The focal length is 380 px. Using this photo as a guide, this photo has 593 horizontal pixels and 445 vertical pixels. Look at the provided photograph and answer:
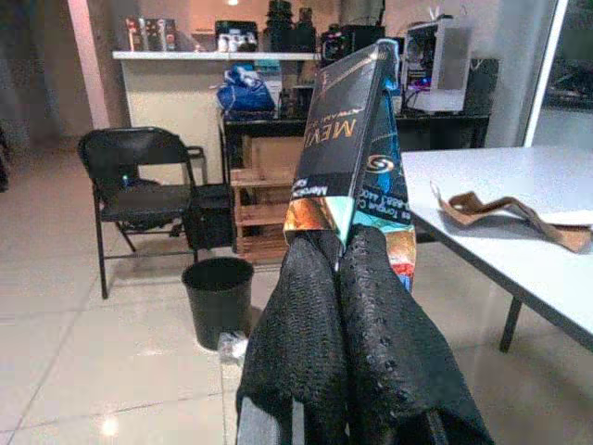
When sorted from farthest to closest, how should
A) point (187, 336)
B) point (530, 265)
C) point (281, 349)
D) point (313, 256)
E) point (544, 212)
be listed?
point (187, 336)
point (544, 212)
point (530, 265)
point (313, 256)
point (281, 349)

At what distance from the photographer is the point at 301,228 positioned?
107 millimetres

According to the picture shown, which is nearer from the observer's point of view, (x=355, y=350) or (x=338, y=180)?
(x=355, y=350)

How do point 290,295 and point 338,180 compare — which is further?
point 338,180

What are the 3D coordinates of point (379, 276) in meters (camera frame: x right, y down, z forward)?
(0.015, 0.011, 0.074)

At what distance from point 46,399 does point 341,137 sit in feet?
4.540

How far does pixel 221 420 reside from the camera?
3.515 feet

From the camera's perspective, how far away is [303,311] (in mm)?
66

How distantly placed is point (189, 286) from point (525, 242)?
3.600 feet

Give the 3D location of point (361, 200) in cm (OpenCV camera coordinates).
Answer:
(1.9, -0.6, 11.7)

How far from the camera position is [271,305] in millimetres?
72

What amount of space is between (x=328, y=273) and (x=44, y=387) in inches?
56.76

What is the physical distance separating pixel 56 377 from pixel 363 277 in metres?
1.463

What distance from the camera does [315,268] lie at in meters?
0.080

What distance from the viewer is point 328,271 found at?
0.269 feet

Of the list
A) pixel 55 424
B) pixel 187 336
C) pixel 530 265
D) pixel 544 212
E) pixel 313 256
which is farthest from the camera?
pixel 187 336

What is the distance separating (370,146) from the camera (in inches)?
4.41

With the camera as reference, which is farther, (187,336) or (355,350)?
(187,336)

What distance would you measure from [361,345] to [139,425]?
1.220 metres

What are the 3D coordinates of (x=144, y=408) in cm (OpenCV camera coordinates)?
(-45.9, 55.0, 110.5)

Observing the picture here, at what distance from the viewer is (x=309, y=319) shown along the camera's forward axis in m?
0.065

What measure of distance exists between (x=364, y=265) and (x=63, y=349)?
1.570m

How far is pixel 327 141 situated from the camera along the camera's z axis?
0.397 ft
